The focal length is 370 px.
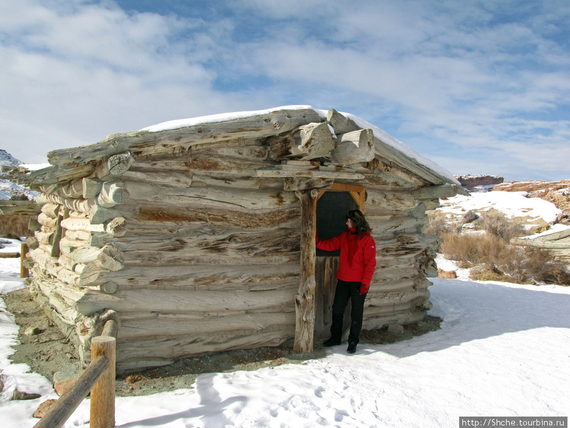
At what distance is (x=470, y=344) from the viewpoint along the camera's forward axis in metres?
5.53

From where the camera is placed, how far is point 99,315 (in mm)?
4188

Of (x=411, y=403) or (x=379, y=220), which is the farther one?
(x=379, y=220)

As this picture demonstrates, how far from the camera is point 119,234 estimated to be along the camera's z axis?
433 centimetres

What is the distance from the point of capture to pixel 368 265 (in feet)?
17.5

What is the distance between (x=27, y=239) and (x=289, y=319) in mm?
6956

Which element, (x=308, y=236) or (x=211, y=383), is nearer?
(x=211, y=383)

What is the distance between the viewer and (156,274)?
4.61 meters

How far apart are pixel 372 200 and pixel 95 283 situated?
4.24 metres

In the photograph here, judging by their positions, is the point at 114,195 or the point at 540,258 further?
the point at 540,258

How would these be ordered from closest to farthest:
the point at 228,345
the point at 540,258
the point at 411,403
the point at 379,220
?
the point at 411,403 → the point at 228,345 → the point at 379,220 → the point at 540,258

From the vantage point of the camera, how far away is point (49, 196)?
7.00m

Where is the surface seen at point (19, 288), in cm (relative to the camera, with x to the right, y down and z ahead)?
(-621, 175, 876)

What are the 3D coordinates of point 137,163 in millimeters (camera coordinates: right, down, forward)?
(-1752, -595, 4445)

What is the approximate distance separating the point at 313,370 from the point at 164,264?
7.40 feet

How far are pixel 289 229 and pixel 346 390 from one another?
2325mm

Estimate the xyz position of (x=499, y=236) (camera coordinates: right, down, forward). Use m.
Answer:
(9.17, 0.97, 15.98)

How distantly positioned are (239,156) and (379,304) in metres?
3.44

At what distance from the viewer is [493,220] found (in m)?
19.1

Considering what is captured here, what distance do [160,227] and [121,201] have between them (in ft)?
2.12

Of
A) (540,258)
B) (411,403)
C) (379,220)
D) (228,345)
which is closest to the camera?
(411,403)

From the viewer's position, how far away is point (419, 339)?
6062 mm

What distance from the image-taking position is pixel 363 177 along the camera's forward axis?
18.4 ft
